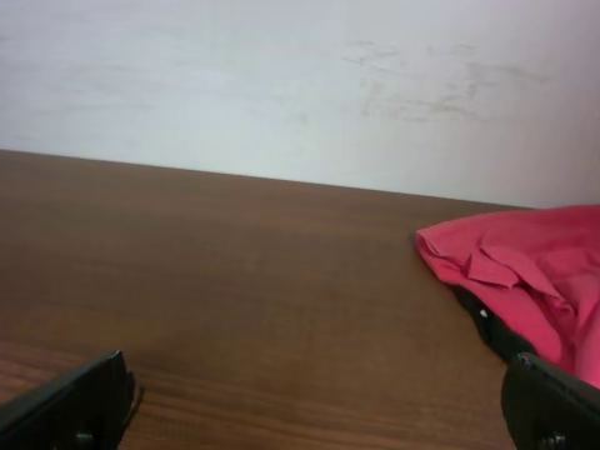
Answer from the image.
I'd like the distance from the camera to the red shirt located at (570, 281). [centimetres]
36.7 cm.

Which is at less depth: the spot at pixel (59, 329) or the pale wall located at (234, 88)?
The spot at pixel (59, 329).

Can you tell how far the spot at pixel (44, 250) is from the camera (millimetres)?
440 mm.

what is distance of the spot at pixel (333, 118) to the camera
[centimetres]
58.0 cm.

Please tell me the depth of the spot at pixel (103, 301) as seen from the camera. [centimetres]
37.4 cm.

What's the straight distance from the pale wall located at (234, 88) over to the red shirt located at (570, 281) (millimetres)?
478 mm.

